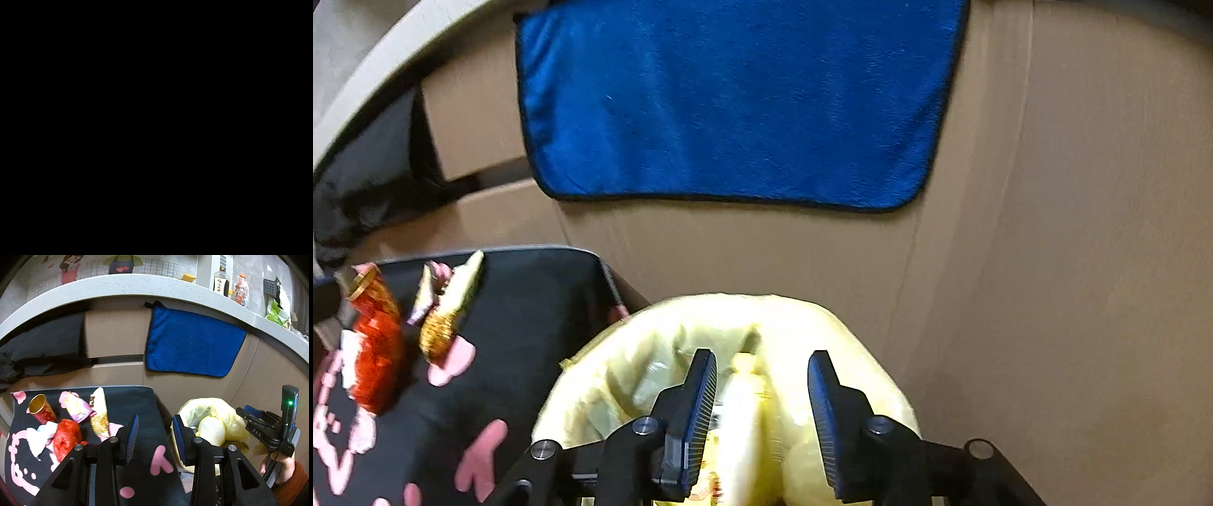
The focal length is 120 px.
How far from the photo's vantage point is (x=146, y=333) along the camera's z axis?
282 millimetres

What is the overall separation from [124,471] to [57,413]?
266 millimetres

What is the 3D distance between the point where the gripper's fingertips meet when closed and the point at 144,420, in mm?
179

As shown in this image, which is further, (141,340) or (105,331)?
(141,340)

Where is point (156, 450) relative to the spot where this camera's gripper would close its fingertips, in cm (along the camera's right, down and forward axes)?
(0.3, 11.1, 10.7)

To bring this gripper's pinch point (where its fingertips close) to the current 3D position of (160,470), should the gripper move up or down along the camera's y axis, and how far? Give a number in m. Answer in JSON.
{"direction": "down", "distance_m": 0.144}

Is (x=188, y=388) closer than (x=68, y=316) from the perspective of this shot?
No

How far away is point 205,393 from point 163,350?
28.7 centimetres

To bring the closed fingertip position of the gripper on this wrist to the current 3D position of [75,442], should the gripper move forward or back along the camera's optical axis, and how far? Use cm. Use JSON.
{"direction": "forward", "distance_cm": 4.0}

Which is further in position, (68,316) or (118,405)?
(118,405)

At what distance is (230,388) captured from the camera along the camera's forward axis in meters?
0.489

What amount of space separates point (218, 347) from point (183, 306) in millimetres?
185

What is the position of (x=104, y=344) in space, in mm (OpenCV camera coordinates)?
(-130, -105, 275)

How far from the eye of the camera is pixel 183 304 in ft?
0.832

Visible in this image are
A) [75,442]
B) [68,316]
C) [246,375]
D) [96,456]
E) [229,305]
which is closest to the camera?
[96,456]

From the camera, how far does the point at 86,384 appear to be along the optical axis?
0.331 meters

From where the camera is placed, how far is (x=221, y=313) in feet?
0.909

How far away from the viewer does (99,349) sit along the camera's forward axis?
27.9 cm

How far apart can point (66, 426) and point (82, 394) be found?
0.560 feet

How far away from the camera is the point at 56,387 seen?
1.000 feet

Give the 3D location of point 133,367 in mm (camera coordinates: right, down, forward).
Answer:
(-63, -50, 338)

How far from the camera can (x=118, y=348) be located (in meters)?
0.290

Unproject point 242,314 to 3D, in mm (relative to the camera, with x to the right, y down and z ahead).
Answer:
(290, -234, 261)

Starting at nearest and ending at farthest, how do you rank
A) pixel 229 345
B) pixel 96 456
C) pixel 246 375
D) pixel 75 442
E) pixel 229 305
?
1. pixel 96 456
2. pixel 75 442
3. pixel 229 305
4. pixel 229 345
5. pixel 246 375

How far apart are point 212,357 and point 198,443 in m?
0.366

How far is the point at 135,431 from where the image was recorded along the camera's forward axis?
0.103 m

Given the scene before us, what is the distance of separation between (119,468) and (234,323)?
538mm
